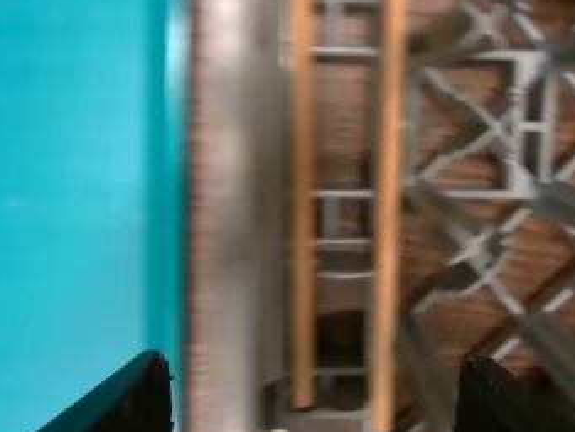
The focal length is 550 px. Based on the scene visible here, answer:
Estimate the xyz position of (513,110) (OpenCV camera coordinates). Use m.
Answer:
(0.083, -0.039, 0.196)

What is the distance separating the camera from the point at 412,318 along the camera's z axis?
0.731 feet

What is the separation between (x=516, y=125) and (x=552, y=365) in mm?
86

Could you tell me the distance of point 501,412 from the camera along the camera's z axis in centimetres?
7.5

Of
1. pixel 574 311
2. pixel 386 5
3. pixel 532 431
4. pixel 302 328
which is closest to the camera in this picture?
pixel 532 431

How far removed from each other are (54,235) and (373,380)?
13.7 centimetres

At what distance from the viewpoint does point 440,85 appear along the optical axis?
0.195m

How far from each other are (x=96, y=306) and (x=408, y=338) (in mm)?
128

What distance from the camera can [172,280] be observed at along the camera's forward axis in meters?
0.223

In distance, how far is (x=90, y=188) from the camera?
0.220 m

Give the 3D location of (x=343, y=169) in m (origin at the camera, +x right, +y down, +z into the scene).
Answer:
(0.022, -0.018, 0.215)

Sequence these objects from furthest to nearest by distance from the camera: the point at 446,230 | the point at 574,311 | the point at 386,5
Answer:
the point at 574,311 > the point at 386,5 > the point at 446,230

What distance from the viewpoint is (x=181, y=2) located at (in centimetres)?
19.7

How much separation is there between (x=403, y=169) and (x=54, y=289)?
0.487ft

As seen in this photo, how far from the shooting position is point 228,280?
0.229m

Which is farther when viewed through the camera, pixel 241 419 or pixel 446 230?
pixel 241 419

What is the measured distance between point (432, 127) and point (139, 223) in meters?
0.121

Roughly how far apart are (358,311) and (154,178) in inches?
3.89

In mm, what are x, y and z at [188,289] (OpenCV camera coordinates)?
(-41, 30, 230)

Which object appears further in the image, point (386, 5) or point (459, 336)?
point (459, 336)

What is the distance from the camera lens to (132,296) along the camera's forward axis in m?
0.229

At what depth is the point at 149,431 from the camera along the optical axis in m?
0.088

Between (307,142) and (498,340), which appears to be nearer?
(307,142)
